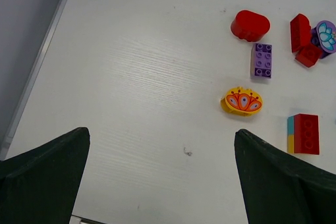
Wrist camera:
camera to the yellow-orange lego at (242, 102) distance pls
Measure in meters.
Depth: 0.417m.
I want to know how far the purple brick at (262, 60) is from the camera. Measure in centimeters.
It's 44.7cm away.
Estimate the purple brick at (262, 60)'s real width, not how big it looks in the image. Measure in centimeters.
roughly 3.5cm
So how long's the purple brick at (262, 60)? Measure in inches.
It's about 2.4in long.
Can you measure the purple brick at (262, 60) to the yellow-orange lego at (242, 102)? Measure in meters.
Around 0.090m.
